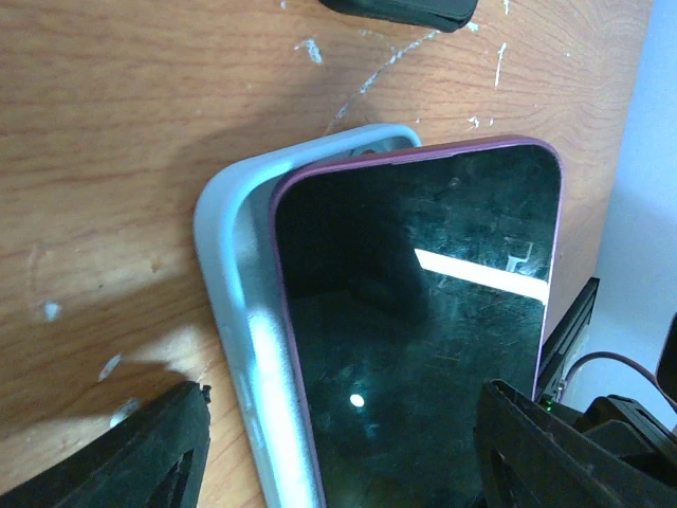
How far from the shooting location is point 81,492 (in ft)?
0.17

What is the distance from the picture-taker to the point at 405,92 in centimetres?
13.5

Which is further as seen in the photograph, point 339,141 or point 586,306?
point 586,306

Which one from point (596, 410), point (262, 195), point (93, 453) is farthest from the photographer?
point (596, 410)

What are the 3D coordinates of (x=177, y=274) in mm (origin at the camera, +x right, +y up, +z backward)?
(-33, -4, -86)

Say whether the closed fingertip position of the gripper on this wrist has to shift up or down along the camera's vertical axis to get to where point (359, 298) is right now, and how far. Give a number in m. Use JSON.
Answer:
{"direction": "up", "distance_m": 0.024}

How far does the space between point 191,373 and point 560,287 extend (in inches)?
15.93

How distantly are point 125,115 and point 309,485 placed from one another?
0.336 ft

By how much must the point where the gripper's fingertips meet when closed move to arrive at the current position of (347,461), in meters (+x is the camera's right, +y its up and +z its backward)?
(0.002, -0.023, -0.020)

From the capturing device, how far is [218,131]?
0.09 m

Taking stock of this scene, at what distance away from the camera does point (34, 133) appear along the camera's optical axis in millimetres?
63

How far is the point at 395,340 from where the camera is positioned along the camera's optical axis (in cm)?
10.8

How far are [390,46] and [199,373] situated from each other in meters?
0.11

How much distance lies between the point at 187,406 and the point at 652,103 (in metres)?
0.64

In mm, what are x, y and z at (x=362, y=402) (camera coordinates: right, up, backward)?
(7, -39, -111)

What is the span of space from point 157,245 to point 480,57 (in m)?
0.15

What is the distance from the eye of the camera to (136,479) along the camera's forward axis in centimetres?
6.5

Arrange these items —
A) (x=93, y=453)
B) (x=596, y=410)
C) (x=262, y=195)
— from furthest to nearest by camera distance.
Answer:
(x=596, y=410), (x=262, y=195), (x=93, y=453)

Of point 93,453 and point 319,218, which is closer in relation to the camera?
point 93,453

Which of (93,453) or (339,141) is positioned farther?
(339,141)

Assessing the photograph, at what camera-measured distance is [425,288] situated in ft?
0.35

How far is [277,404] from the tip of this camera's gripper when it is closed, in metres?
0.02

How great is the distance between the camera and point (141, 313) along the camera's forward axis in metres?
0.08

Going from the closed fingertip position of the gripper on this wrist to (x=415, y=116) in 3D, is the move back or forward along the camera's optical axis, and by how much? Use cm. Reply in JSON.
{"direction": "forward", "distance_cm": 4.7}

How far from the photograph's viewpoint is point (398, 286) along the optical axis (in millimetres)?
103

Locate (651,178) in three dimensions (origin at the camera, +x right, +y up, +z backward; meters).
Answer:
(0.408, 0.099, -0.529)
